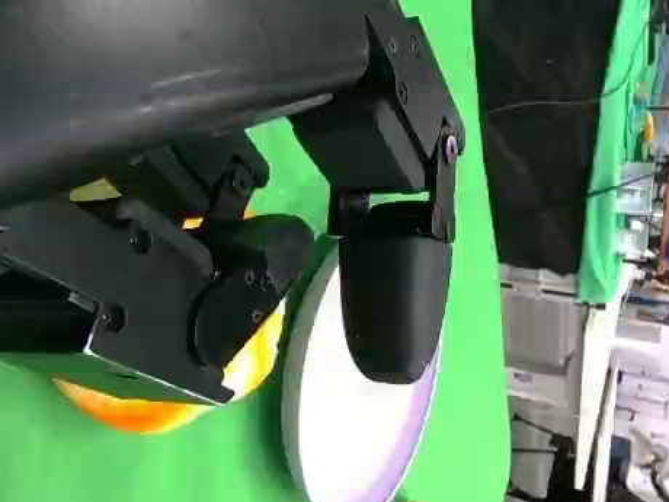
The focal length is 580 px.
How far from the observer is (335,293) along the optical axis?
345 millimetres

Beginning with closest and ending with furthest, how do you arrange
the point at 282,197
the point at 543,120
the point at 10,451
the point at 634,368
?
the point at 10,451 < the point at 282,197 < the point at 543,120 < the point at 634,368

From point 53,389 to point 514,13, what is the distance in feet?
2.94

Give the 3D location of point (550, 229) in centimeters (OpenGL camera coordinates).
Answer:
(42.2, 4.3, -109.2)

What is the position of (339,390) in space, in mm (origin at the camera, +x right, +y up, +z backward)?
(4, -88, -363)

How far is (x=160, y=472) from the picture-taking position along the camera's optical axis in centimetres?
24.4

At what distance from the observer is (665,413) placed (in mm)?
5795

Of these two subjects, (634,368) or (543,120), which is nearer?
(543,120)

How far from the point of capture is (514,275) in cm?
120.5

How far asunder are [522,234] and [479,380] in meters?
0.56

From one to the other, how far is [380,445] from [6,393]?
281 mm

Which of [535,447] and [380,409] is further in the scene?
[535,447]

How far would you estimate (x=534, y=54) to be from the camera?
907 millimetres

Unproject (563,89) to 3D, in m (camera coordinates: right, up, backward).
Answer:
(0.381, 0.270, -0.917)

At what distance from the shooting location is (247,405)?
0.29m

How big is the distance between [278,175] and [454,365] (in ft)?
1.15

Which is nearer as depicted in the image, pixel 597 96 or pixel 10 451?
pixel 10 451

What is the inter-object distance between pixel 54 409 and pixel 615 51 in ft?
2.99

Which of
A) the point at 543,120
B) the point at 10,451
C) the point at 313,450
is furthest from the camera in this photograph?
the point at 543,120

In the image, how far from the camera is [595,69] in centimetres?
87.3

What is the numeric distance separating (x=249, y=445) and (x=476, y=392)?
0.41 m

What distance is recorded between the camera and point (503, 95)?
976mm

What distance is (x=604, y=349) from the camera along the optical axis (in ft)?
4.94
